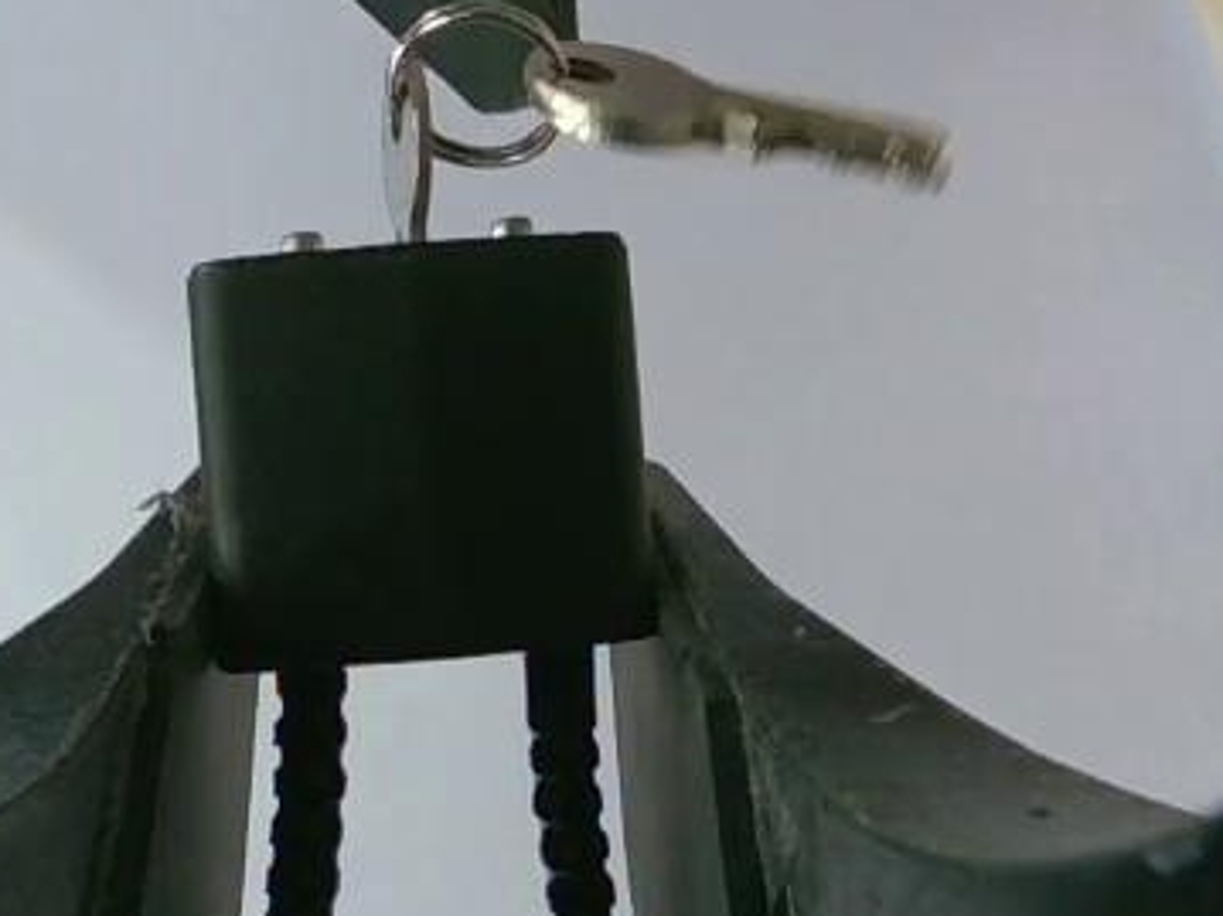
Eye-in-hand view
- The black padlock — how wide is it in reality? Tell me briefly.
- 32 mm
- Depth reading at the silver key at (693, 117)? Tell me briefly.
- 158 mm from the camera.
